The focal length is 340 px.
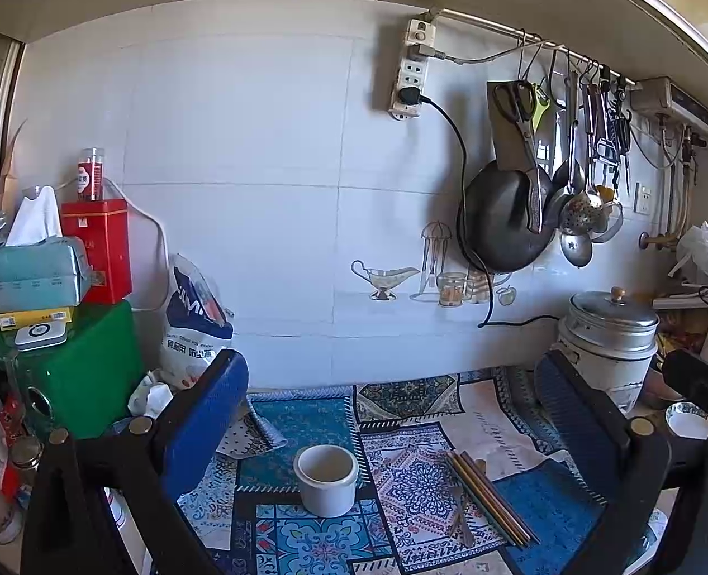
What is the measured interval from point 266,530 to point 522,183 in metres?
0.714

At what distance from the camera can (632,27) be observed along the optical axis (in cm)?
32.4

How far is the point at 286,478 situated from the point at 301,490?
0.094 meters

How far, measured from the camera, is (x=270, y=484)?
19.54 inches

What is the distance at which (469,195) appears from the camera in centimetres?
57.3

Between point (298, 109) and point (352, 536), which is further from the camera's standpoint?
point (298, 109)

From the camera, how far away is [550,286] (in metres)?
0.718

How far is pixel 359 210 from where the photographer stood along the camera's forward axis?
616 millimetres

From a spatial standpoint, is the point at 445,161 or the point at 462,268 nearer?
the point at 445,161

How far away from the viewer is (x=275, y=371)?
69.3 cm

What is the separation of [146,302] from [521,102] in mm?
821

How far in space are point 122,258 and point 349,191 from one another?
46.2cm

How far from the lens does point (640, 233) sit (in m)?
0.716

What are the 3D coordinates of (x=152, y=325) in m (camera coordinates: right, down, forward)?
(-0.418, 0.087, 0.623)

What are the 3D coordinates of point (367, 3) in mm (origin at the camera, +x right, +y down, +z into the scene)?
(10, -534, 488)

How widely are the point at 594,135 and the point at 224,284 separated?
0.797 m

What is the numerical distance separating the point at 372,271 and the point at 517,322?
14.54 inches

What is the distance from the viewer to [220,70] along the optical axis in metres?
0.503

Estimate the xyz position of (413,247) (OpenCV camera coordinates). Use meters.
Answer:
(0.113, -0.077, 0.649)

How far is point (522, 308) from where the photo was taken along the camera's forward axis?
0.724 metres

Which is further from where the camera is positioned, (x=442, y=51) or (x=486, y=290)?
(x=486, y=290)
